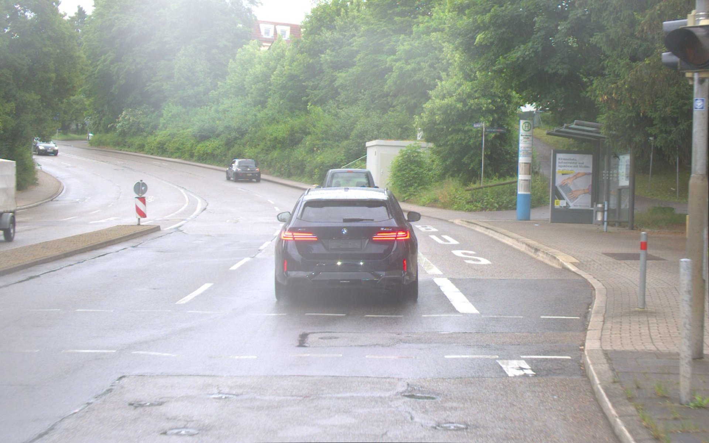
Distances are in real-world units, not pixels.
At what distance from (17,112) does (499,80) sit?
986 inches

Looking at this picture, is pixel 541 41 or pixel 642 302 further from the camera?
pixel 541 41

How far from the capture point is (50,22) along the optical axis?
6192cm

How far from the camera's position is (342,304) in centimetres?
1559

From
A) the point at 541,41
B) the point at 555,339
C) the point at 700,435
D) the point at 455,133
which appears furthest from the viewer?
the point at 455,133

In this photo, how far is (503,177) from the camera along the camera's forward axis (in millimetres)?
56302

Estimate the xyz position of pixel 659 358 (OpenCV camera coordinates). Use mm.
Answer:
(2717, 1244, 11184)

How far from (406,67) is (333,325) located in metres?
60.1

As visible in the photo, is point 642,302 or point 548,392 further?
point 642,302

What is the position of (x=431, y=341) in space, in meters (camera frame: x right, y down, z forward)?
(0.82, 1.28, 13.06)

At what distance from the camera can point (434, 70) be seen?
7422 cm

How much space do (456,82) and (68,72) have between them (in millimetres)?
19677

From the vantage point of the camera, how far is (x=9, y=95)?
60002mm

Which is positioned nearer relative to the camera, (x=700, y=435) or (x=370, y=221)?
(x=700, y=435)

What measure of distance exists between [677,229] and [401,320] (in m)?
22.1

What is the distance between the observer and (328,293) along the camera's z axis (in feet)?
51.3

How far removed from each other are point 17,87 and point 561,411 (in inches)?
2160

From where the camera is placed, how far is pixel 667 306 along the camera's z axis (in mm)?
16282

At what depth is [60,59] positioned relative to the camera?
6217 centimetres

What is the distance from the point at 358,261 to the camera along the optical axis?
15502 millimetres

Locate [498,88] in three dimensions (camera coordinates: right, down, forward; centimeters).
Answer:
(530, -465, 4581)

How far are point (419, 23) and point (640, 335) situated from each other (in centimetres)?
6762

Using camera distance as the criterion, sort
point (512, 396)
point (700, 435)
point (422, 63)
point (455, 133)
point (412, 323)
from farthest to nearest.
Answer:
point (422, 63) > point (455, 133) > point (412, 323) > point (512, 396) > point (700, 435)
